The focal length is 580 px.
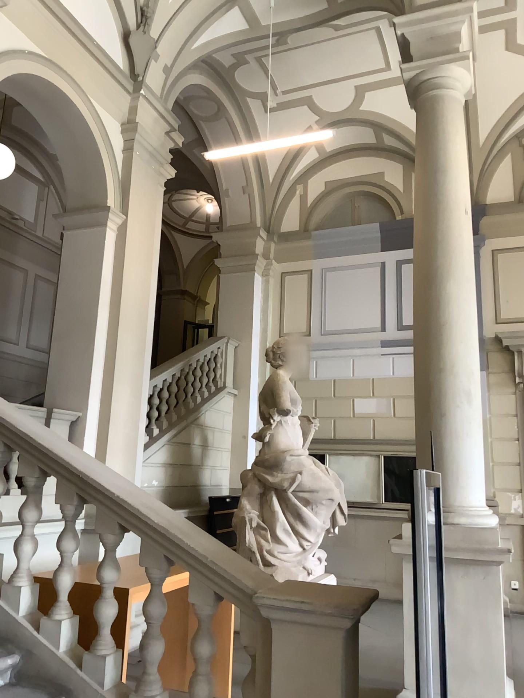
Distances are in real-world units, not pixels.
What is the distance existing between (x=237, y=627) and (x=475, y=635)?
8.20 ft

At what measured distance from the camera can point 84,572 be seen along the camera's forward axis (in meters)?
3.71

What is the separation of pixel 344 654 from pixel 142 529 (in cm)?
106

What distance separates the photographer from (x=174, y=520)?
2.75 meters

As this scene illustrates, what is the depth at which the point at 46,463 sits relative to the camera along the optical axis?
306 centimetres

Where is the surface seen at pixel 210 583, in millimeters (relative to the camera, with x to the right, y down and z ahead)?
(-227, 1083, 2607)

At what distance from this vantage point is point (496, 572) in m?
4.35

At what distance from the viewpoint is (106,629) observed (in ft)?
9.78

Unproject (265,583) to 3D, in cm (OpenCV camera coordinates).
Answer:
(2, 100, 241)

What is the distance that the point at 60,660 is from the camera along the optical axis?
2.93 meters

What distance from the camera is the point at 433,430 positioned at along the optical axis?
4.84 metres

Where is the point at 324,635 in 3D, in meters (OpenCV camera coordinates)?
(0.25, 1.17, 2.32)

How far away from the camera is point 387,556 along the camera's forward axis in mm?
4656

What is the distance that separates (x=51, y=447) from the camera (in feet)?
10.1
